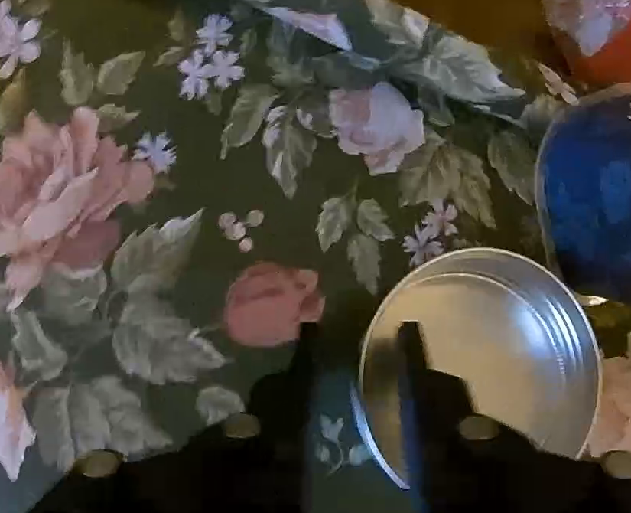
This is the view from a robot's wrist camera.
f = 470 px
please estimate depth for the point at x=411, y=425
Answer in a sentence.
I'd say 85 mm.
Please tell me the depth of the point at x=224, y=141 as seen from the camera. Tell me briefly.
Maybe 139 mm.
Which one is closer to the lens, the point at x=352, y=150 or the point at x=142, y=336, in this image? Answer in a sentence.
Pretty sure it's the point at x=142, y=336.
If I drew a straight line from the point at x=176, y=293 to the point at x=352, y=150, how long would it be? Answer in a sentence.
It's about 68 mm.
